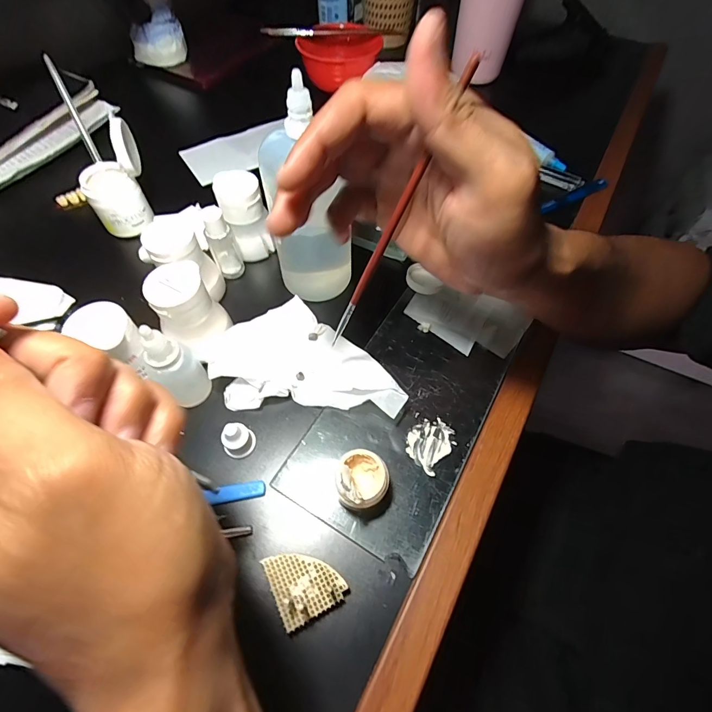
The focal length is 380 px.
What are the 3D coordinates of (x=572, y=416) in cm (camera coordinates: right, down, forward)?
(69.3, 19.4, 120.9)

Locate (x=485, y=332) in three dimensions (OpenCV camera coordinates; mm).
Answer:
(102, -18, 299)

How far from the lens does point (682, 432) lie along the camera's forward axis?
1.089m

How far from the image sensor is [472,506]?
23.4 centimetres

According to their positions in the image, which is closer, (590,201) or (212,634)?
(212,634)

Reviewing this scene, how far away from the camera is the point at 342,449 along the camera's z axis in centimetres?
25.7

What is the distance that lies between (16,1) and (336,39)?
0.383 m

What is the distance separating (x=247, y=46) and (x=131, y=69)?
0.197 m

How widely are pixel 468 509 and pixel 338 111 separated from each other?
0.729 ft

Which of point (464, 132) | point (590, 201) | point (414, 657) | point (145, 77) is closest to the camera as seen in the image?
point (464, 132)

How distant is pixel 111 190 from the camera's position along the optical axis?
1.079 feet

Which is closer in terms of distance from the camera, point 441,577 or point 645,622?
point 441,577

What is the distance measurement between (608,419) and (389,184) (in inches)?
50.22

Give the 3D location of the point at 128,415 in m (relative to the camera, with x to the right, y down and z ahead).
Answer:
(-0.076, 0.020, 0.127)

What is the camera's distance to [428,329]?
30.3 centimetres

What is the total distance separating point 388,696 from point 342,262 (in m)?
0.278

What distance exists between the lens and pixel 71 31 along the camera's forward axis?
1.626 ft

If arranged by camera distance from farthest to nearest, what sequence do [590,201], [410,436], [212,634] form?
[590,201]
[410,436]
[212,634]

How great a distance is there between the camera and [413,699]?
18.7 centimetres

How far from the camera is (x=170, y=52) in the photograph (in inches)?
19.94

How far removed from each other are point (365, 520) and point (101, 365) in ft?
0.558

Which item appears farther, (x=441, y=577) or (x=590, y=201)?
(x=590, y=201)

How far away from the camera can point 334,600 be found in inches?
8.02
